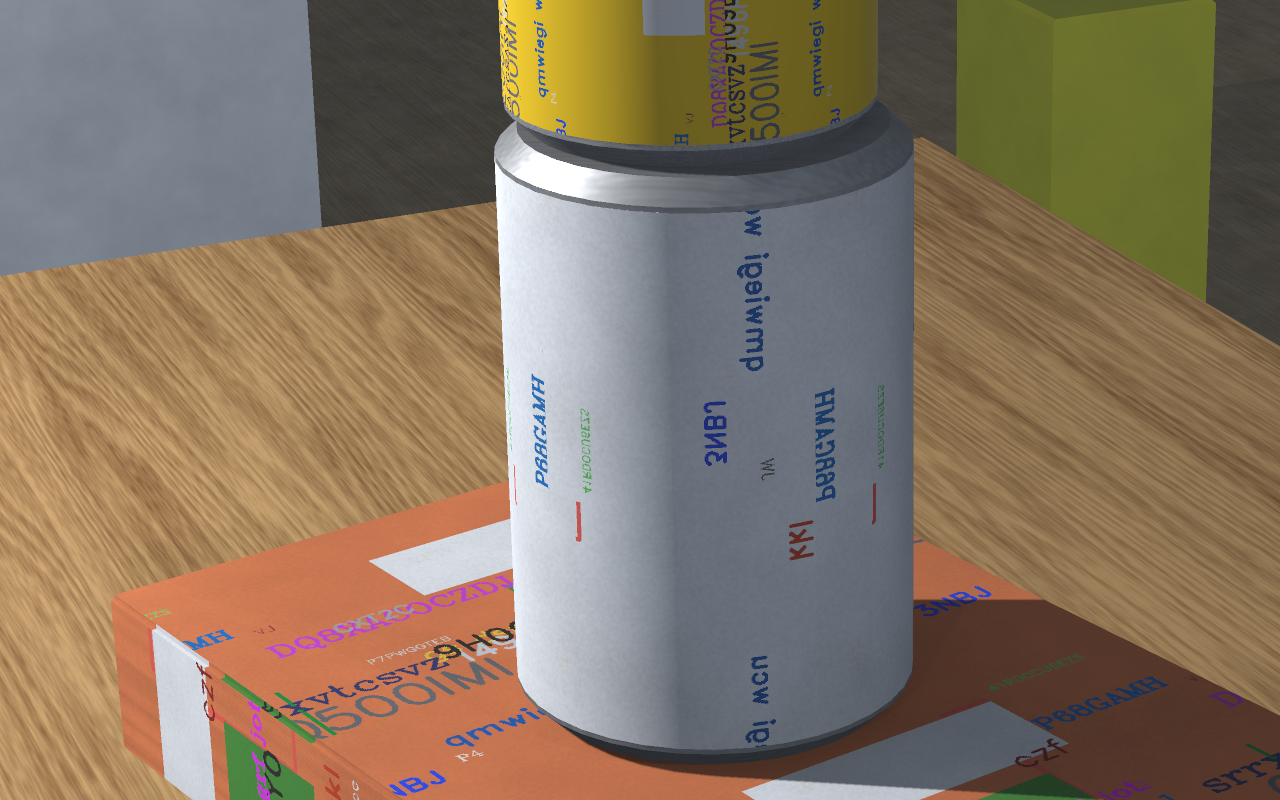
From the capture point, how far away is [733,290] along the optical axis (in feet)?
1.906

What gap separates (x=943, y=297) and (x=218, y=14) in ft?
4.290

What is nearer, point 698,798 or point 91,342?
point 698,798

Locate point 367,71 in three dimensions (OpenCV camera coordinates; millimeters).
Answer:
(-318, -383, 4024)

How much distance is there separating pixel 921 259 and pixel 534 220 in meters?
0.394

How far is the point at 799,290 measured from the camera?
58.4 centimetres

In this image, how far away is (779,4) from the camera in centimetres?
57.2

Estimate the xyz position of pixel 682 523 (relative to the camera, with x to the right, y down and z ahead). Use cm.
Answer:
(0.7, 2.1, 59.7)

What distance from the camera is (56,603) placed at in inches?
30.38

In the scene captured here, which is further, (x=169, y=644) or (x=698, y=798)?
(x=169, y=644)

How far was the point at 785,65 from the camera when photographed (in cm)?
57.7

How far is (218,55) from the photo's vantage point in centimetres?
219.4

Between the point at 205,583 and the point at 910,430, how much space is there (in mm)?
160

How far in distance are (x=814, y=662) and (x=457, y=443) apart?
0.845 feet

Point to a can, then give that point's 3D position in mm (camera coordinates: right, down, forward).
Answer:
(711, 441), at (12, 7, 591)

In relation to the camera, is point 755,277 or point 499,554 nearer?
point 755,277

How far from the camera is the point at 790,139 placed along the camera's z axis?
1.909 feet

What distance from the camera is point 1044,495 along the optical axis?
2.669 feet
